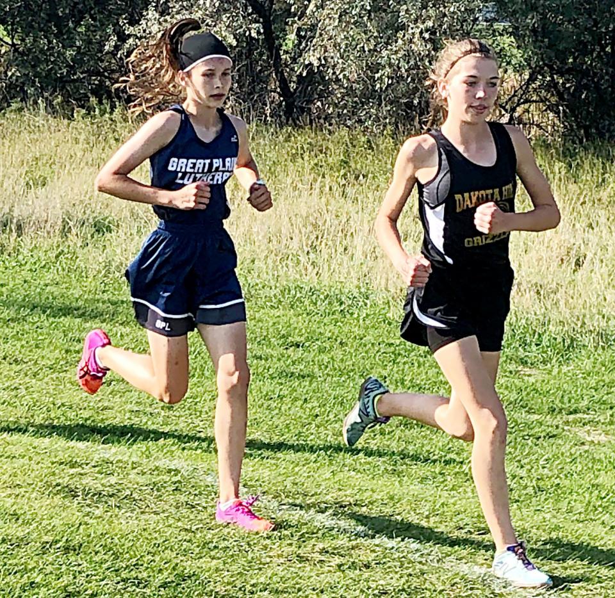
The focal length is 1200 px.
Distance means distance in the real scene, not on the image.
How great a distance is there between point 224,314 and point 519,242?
686 cm

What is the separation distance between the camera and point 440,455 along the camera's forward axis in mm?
6277

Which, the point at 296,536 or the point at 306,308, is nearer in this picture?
the point at 296,536

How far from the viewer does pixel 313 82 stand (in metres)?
21.2

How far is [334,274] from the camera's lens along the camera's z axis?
10.7 metres

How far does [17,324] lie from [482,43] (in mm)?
5305

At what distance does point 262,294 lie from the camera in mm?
10141

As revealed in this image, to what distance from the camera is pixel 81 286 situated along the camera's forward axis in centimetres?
1035

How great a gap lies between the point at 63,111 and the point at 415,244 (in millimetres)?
11154

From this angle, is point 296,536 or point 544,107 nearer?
point 296,536

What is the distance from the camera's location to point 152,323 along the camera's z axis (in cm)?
503

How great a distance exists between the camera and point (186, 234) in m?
4.93

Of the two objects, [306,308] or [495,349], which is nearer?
[495,349]

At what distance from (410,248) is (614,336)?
2.94 metres

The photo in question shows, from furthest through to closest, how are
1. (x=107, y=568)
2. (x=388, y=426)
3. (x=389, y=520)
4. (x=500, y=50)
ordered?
(x=500, y=50) > (x=388, y=426) > (x=389, y=520) > (x=107, y=568)

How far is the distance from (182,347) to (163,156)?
0.81m

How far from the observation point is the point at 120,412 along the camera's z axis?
6.83 meters

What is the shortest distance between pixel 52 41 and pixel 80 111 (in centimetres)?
375

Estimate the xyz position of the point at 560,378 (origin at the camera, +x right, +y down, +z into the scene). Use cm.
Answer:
(167, 53, 791)

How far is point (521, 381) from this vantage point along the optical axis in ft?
25.8

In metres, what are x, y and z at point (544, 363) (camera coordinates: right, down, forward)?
(1.64, 0.45, 8.30)

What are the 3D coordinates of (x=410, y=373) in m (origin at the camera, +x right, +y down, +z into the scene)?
(0.69, 0.50, 7.97)

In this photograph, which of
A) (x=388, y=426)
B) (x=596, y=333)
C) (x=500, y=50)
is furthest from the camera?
(x=500, y=50)
